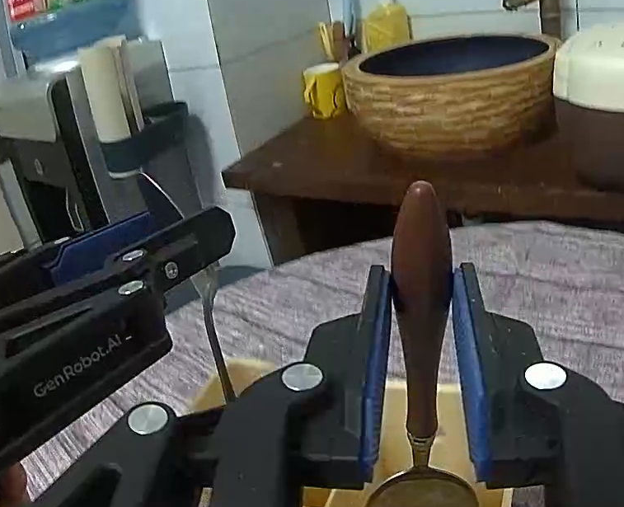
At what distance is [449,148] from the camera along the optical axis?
0.72 m

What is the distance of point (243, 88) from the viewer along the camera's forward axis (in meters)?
0.95

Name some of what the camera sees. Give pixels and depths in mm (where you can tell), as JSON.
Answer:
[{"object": "wooden-handled spoon", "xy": [420, 270], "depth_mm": 117}, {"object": "brass-coloured bowl", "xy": [420, 501]}]

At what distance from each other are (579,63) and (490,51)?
40.1 cm

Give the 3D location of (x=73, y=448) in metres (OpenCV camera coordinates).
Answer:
(-0.224, 0.186, 0.406)

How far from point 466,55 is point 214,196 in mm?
604

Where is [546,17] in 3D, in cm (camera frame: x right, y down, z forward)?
(43.5, -44.0, 80.5)

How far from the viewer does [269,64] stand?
0.99 meters

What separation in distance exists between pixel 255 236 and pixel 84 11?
57.7 cm

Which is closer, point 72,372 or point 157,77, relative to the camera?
point 72,372

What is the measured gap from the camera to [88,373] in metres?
0.10

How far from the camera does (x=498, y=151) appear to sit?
0.72 metres

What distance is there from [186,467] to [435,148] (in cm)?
70.9

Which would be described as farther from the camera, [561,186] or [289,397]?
[561,186]

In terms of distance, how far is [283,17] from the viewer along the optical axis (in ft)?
3.27

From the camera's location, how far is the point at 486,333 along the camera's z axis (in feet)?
0.30

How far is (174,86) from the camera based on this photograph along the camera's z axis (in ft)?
3.22

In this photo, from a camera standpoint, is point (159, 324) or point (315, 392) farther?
point (159, 324)
